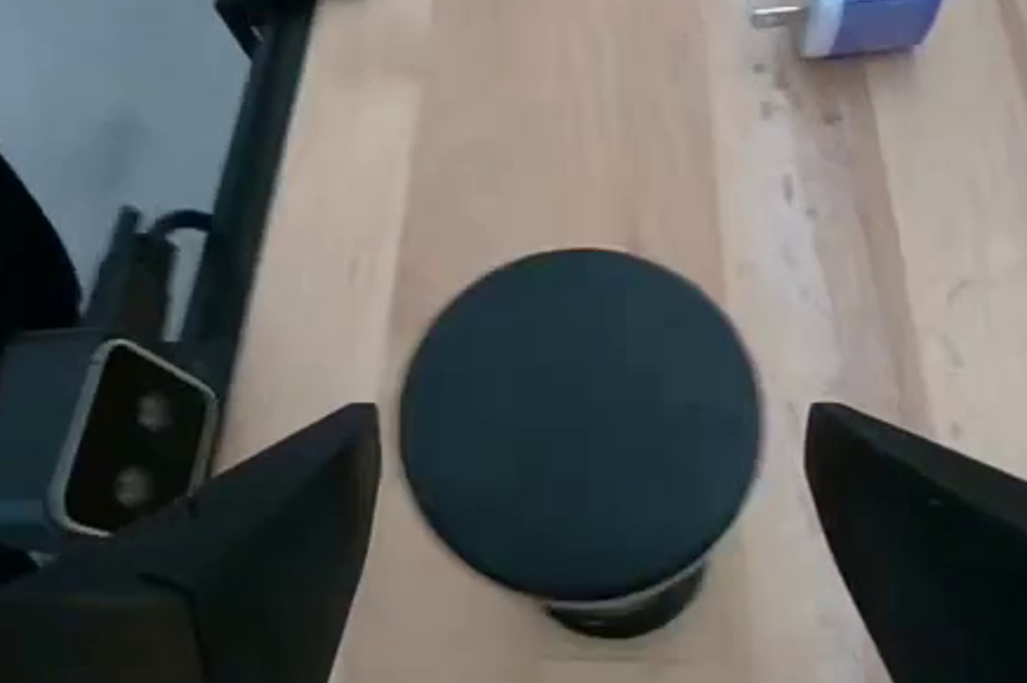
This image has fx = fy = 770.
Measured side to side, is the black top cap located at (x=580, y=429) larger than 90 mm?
nope

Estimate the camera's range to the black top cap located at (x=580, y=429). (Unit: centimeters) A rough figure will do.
9

